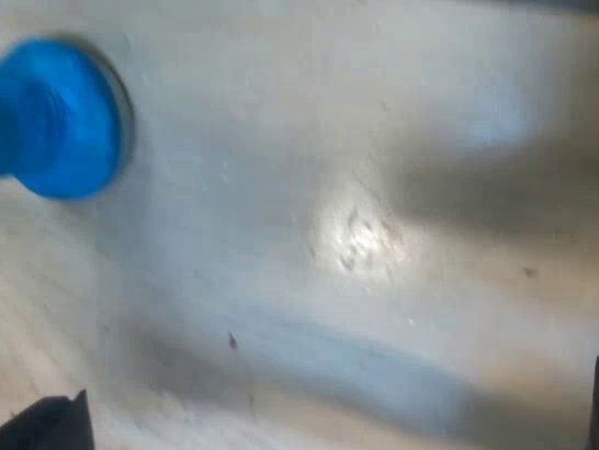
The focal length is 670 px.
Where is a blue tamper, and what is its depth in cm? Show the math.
Pixel: (48, 121)
Edge pixels: (48, 40), (48, 197)
Size in the image = 197 - 40 = 157 px
Physical size ≈ 4.9 cm
Depth = focal length * physical size / size in the image = 670 * 4.9 / 157 = 20.9 cm
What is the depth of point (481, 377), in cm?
20.5
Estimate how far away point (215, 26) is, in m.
0.199
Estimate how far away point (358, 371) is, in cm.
21.9
